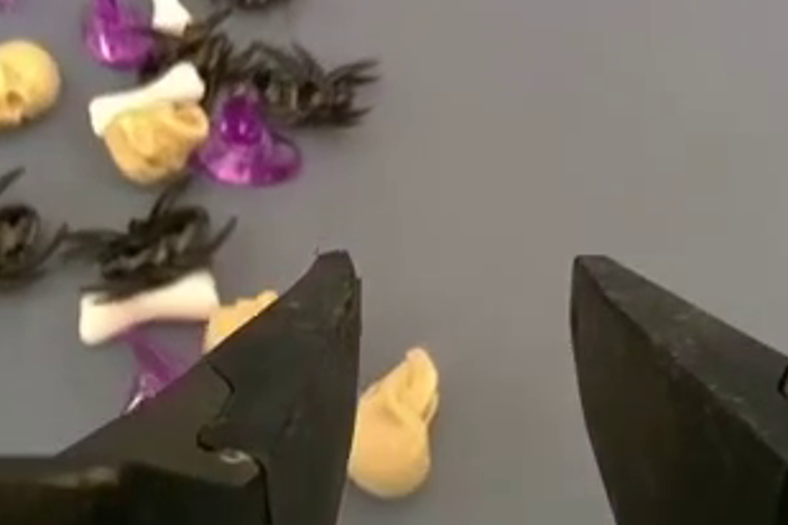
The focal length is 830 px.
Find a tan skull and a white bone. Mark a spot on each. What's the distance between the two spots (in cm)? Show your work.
Tan skull: pixel (11, 93), depth: about 17.0 cm
White bone: pixel (182, 299), depth: about 14.9 cm
Difference across the image: about 5.6 cm
Depth difference = 17.0 - 14.9 = 2.1 cm
Total distance = sqrt(difference across the image^2 + depth difference^2) = sqrt(5.6^2 + 2.1^2) = 6.0 cm
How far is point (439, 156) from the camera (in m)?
0.178
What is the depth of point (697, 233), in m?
0.170
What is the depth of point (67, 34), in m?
0.193
